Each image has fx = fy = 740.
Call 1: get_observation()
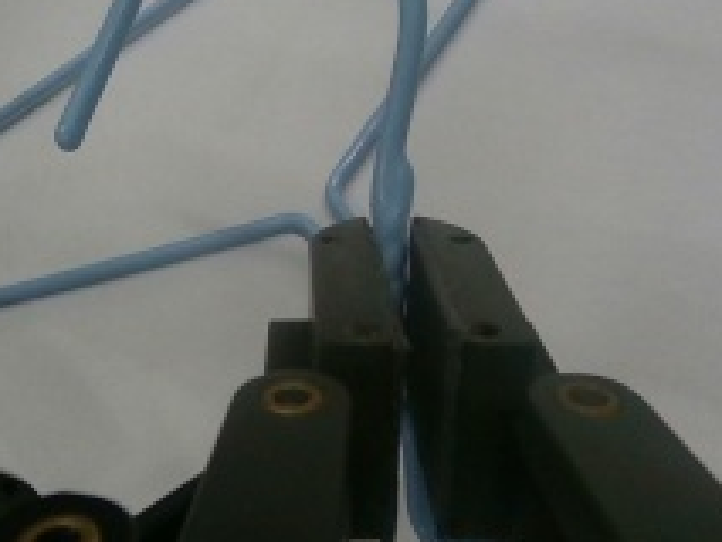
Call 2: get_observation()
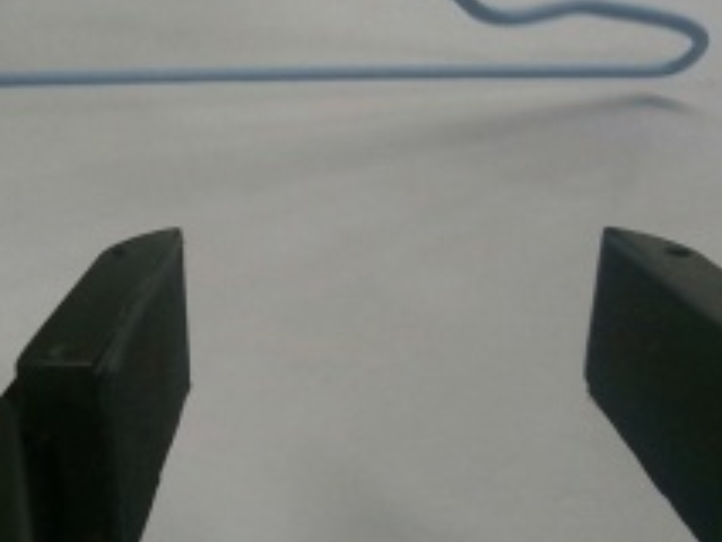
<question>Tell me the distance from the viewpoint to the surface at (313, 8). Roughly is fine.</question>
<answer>0.28 m</answer>
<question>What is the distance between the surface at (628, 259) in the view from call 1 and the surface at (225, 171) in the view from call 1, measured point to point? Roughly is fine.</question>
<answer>0.11 m</answer>
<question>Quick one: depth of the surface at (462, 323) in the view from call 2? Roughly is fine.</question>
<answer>0.21 m</answer>
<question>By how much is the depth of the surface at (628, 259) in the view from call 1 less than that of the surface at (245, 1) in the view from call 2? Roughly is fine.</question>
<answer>0.12 m</answer>
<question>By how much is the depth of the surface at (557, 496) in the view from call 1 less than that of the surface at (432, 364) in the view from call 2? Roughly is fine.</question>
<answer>0.14 m</answer>
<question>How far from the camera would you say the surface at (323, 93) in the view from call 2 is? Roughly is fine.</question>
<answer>0.26 m</answer>
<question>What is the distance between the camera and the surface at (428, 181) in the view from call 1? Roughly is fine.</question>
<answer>0.20 m</answer>
